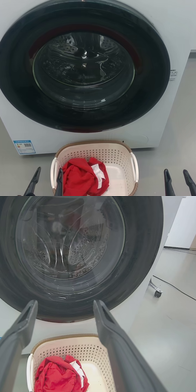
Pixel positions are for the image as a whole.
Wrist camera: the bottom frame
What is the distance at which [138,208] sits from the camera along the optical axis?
1.304ft

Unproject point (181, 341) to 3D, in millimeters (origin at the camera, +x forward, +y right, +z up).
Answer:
(962, 498, -288)

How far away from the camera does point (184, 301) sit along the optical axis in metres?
1.458

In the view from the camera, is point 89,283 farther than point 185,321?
No

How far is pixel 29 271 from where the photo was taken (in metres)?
0.388

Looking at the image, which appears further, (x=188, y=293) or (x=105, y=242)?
(x=188, y=293)

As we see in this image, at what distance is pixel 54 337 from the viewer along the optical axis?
1.640ft

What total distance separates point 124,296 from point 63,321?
227 millimetres

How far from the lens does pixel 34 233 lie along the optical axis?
36.3 cm

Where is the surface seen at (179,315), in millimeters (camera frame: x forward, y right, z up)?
(1229, 615, -165)

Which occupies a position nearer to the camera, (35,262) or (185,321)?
(35,262)

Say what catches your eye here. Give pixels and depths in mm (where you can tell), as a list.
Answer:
- basket (67,348): 529 mm
- black cable (191,296)

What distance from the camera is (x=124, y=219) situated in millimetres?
419

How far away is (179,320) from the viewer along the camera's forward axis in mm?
1160

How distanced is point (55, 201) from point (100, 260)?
0.725 feet

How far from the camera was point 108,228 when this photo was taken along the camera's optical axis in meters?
0.439

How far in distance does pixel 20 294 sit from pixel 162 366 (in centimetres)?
73.8

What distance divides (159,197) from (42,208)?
28.8 cm
